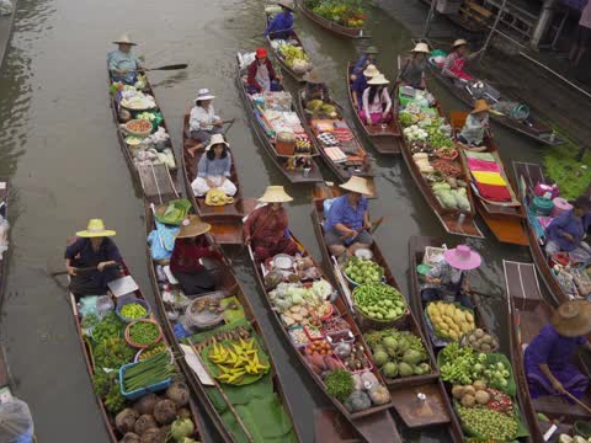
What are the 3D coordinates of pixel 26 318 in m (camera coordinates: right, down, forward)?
(-4.86, 1.75, 8.77)

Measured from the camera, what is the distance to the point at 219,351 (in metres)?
7.70

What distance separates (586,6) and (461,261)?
1340 cm

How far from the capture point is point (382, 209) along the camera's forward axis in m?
12.5

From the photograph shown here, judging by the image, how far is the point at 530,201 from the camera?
482 inches

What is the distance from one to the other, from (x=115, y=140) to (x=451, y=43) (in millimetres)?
14450

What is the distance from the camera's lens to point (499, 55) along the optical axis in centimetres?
1986

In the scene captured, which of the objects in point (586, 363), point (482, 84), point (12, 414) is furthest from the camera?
point (482, 84)

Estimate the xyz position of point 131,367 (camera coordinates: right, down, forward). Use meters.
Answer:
(-2.36, 2.09, 7.05)

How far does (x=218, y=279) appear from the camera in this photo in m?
8.99

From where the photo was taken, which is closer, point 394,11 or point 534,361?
point 534,361

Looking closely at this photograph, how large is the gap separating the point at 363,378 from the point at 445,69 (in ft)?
40.6

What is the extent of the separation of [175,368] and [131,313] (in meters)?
1.41

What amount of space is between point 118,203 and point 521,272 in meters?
8.79

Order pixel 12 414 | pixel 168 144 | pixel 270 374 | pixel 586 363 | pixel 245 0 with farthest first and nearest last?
pixel 245 0 → pixel 168 144 → pixel 586 363 → pixel 270 374 → pixel 12 414

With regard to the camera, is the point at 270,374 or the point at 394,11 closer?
the point at 270,374

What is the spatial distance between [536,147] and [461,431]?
10.3 meters

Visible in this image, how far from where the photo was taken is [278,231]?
31.3ft

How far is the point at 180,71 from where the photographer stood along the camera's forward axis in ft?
54.9

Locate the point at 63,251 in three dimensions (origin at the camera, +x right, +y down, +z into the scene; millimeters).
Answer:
(-4811, 625, 10109)

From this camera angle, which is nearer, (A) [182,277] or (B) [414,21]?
(A) [182,277]

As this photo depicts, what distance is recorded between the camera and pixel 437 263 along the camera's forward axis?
32.3ft

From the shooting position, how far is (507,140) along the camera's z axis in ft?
50.3
